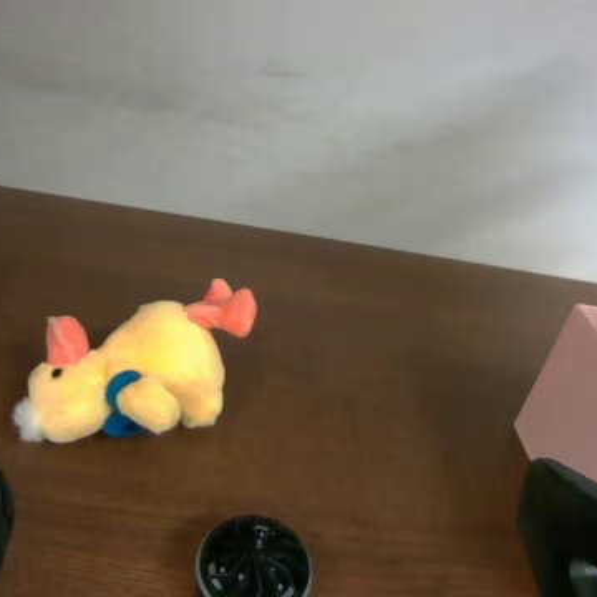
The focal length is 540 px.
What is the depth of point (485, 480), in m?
0.333
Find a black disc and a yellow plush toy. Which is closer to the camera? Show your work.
Black disc: pixel (254, 563), depth ≈ 23.6 cm
Yellow plush toy: pixel (131, 387), depth ≈ 29.9 cm
Compare the depths: 23.6 < 29.9
Closer: black disc
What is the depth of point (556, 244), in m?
0.603
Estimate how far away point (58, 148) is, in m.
0.589
